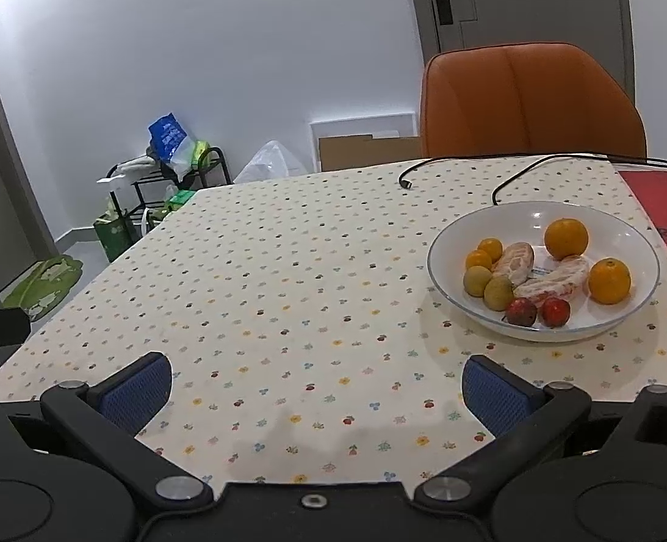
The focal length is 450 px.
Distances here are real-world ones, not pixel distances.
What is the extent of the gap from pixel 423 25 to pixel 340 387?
1685mm

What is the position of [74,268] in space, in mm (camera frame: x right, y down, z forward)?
(-1544, 1, 2416)

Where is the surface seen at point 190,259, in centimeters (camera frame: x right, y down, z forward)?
(-18.6, -1.4, 57.2)

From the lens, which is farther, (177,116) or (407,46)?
(177,116)

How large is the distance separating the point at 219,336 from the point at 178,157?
1.78 meters

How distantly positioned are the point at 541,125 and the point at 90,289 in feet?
2.72

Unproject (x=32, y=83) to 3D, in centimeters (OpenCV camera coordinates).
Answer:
(-183.8, -113.1, 217.8)

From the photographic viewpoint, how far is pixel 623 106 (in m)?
0.71

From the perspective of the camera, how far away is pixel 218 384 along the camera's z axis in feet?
1.19

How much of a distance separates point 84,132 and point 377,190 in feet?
7.60

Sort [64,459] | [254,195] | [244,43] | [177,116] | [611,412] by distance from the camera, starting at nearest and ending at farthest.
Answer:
[64,459] → [611,412] → [254,195] → [244,43] → [177,116]

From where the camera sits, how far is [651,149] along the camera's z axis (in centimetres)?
140.9

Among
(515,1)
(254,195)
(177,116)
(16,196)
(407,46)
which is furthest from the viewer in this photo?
(16,196)

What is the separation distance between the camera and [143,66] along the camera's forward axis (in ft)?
6.48

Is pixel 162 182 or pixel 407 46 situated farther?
pixel 162 182

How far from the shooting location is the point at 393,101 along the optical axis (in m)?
1.82

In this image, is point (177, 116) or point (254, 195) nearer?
point (254, 195)

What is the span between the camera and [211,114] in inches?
80.47

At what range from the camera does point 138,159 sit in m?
2.08

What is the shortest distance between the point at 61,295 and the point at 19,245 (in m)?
0.73

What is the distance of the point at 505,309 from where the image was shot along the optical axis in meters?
0.36

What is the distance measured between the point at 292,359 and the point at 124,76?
223.0cm

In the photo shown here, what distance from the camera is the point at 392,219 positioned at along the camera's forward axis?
557 millimetres
